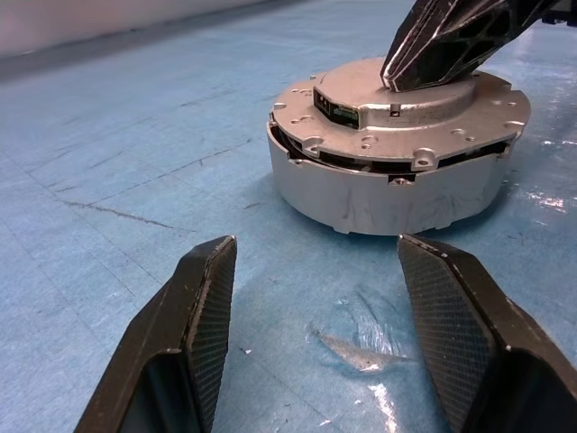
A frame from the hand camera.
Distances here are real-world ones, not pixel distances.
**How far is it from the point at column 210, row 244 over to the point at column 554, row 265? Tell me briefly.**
Roughly 11 centimeters.

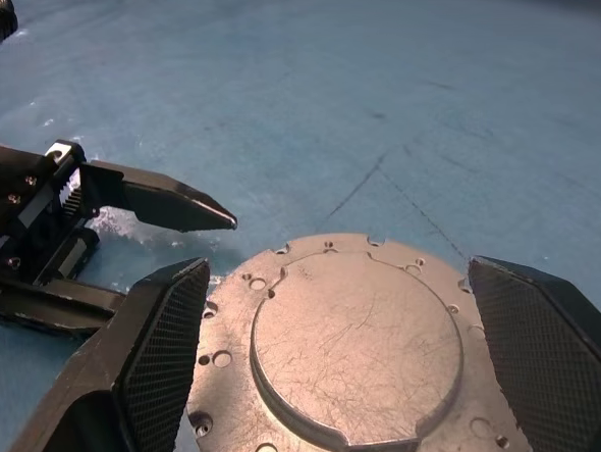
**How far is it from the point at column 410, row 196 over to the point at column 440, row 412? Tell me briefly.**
Roughly 14 centimeters.

